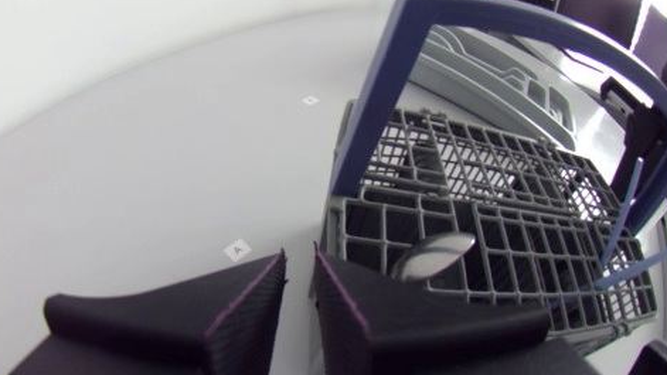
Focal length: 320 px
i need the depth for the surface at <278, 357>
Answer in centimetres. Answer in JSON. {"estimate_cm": 19.4}
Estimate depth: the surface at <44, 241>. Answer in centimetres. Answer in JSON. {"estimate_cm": 20.2}
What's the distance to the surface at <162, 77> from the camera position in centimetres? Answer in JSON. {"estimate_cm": 40.3}
